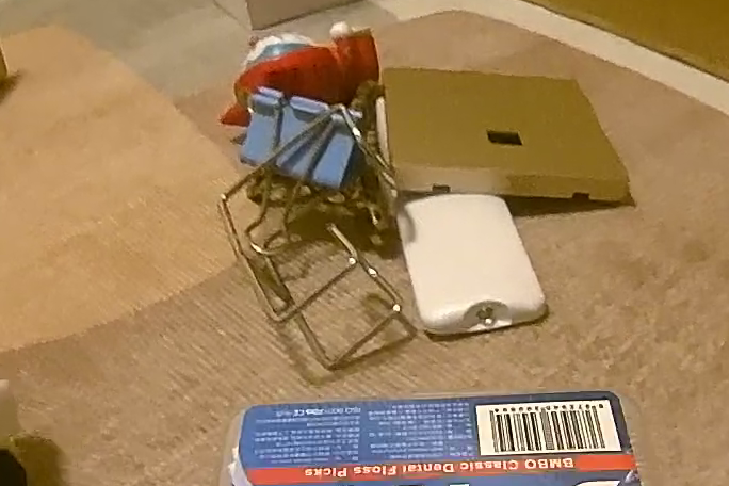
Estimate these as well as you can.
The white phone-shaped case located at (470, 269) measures 38 mm across.
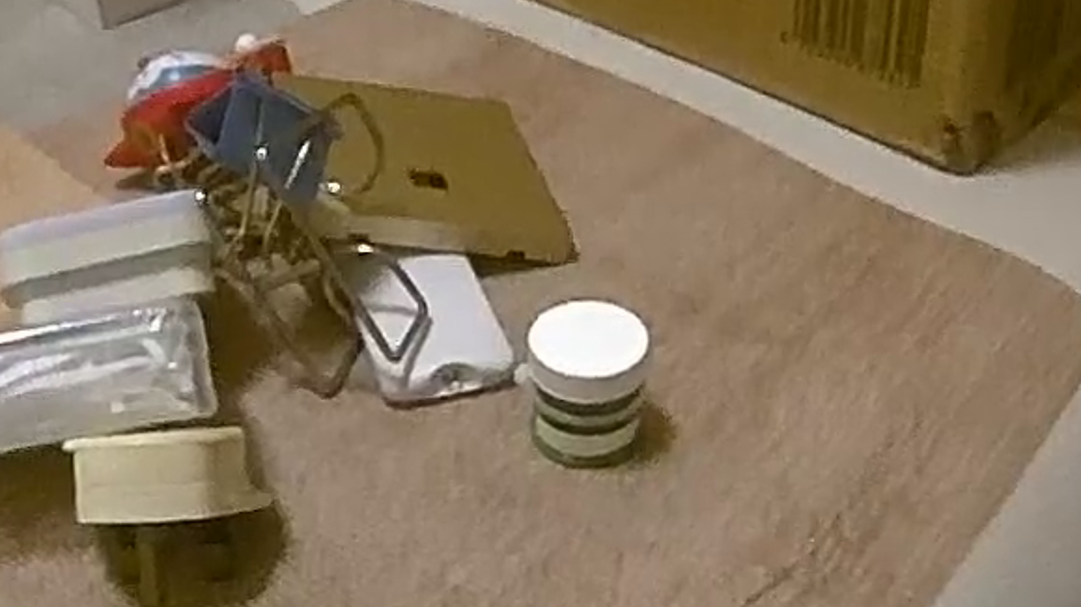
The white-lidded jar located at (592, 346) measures 32 mm across.
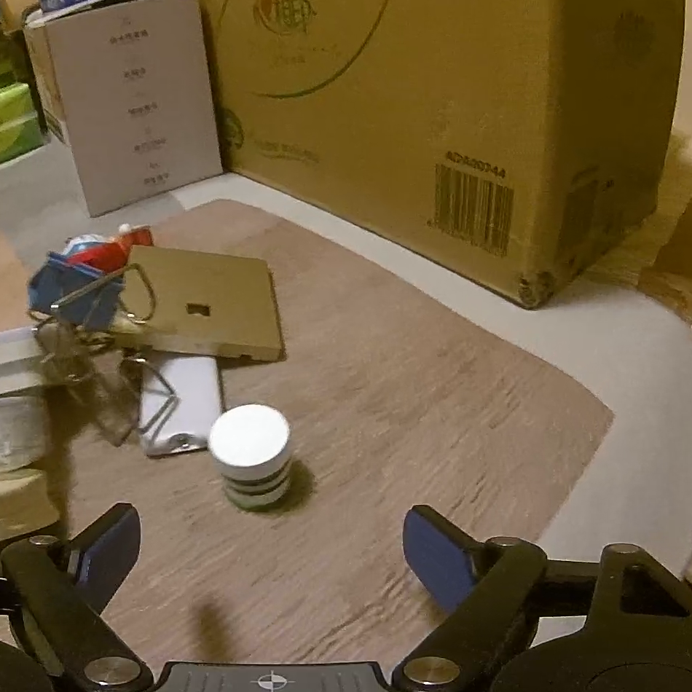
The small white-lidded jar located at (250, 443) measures 29 mm across.
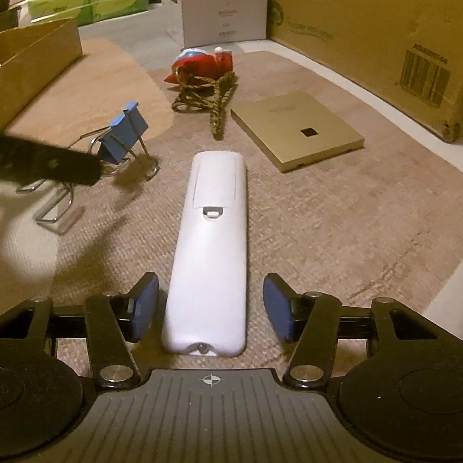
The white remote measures 39 mm across.
